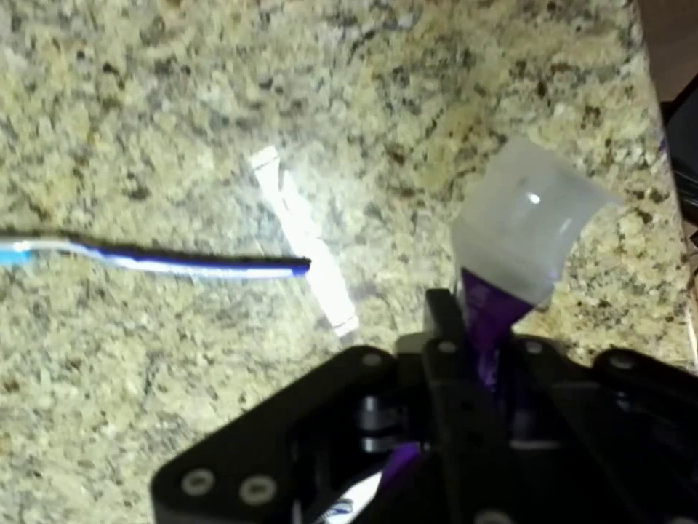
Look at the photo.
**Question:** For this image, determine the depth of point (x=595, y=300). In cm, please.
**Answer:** around 31.6 cm

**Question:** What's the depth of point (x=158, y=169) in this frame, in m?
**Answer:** around 0.299 m

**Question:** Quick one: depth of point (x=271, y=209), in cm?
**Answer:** around 30.5 cm

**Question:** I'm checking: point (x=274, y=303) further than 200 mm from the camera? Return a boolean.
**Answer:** true

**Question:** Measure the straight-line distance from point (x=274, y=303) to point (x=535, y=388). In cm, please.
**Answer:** around 23.3 cm

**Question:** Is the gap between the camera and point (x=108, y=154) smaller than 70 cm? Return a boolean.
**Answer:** true

